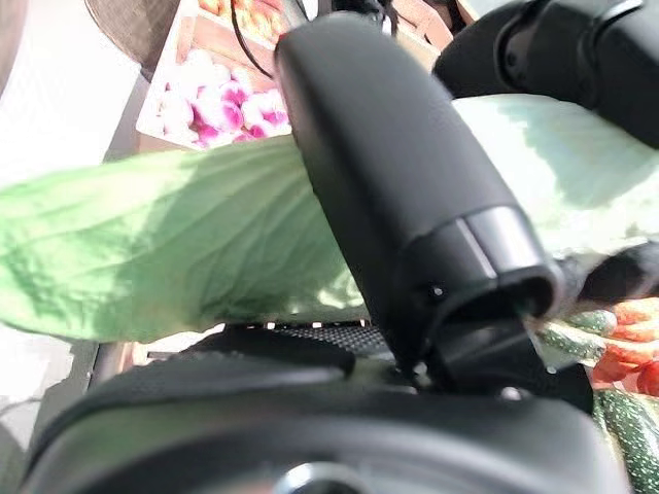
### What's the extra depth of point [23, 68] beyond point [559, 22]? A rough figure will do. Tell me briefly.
Point [23, 68] is farther by 29 inches.

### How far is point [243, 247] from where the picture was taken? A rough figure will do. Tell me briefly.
It's 3 inches away.

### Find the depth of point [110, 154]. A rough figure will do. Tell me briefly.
Estimated at 38 inches.

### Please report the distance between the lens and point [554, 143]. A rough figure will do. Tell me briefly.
Roughly 4 inches.

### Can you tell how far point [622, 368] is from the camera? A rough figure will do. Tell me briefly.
I'd say 16 inches.

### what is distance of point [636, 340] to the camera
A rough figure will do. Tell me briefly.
16 inches from the camera.

